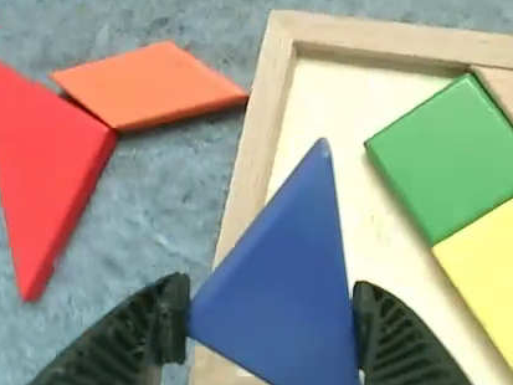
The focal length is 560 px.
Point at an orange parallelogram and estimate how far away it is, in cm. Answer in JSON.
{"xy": [147, 85], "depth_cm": 19.0}
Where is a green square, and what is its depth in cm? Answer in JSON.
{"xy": [453, 152], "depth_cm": 15.7}
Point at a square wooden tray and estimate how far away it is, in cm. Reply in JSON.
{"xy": [255, 149], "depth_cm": 17.8}
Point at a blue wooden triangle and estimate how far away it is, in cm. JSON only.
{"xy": [280, 287], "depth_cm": 11.2}
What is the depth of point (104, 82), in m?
0.195
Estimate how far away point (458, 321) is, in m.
0.158
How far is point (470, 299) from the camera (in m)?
0.151
